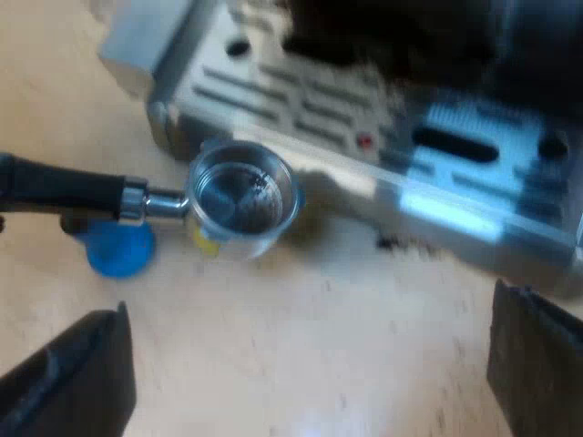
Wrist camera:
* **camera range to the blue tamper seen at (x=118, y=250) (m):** 0.401
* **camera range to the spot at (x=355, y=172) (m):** 0.360
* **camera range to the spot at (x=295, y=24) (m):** 0.402
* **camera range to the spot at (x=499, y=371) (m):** 0.108
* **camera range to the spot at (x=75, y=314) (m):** 0.412
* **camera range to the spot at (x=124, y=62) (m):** 0.421
